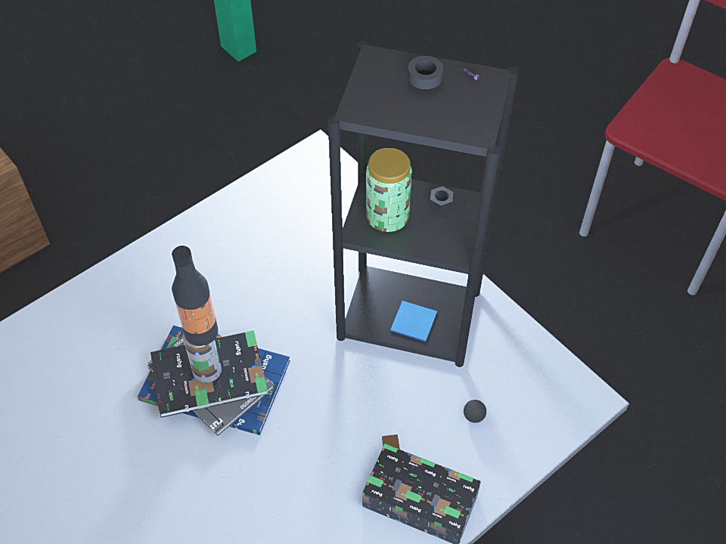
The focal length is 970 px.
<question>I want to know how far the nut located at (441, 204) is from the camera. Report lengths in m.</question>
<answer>1.7 m</answer>
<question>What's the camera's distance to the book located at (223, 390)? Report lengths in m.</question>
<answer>1.8 m</answer>
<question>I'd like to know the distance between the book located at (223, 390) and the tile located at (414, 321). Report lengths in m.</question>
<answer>0.4 m</answer>
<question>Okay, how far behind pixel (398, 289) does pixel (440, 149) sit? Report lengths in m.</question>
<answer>1.4 m</answer>
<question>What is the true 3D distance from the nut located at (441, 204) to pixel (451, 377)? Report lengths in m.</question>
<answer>0.4 m</answer>
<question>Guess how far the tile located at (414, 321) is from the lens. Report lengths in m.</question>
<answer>1.9 m</answer>
